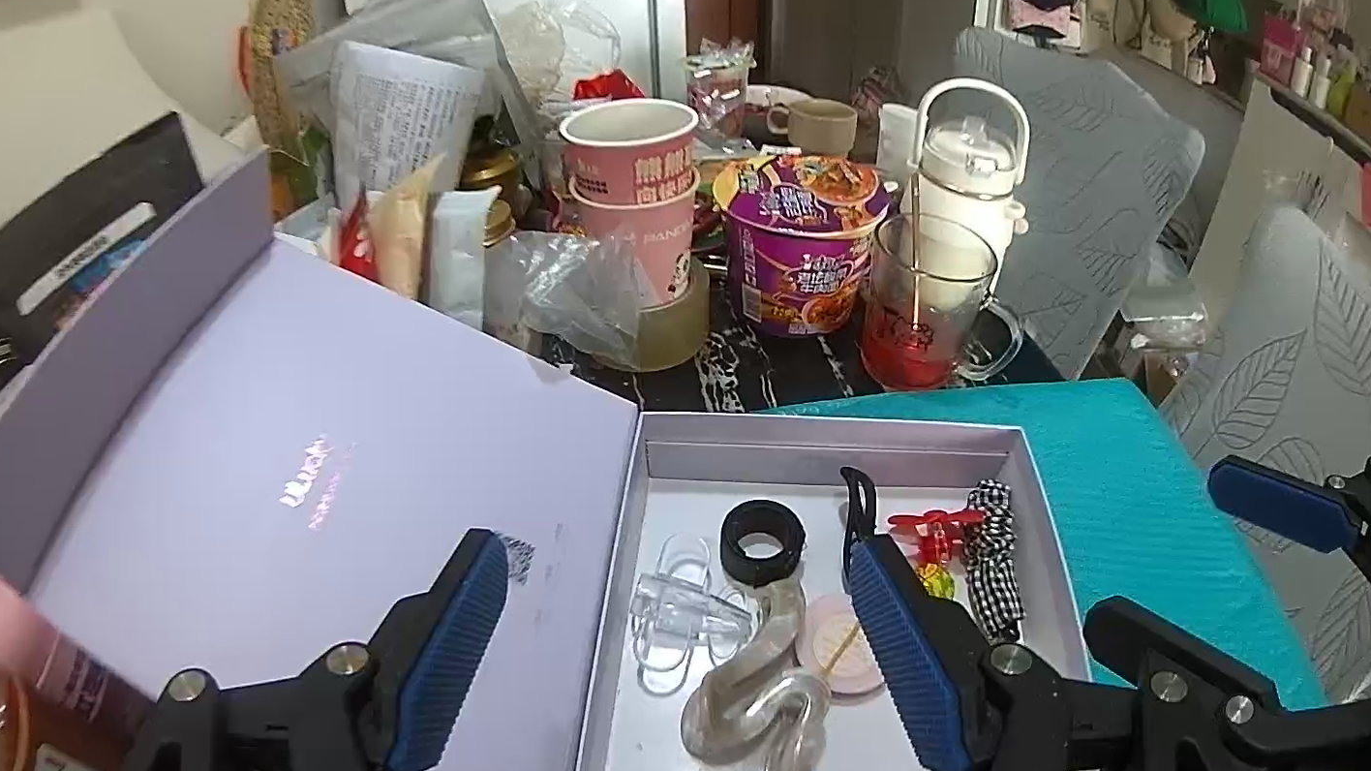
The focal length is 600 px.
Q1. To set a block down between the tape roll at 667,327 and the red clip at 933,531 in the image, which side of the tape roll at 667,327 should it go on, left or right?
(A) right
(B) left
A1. (A)

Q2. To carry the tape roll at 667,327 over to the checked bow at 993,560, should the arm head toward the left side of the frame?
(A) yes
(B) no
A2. (B)

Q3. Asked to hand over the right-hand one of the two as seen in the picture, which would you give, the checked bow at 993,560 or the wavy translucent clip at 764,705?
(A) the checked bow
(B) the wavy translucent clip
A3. (A)

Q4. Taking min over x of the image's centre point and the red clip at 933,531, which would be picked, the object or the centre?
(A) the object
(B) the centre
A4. (B)

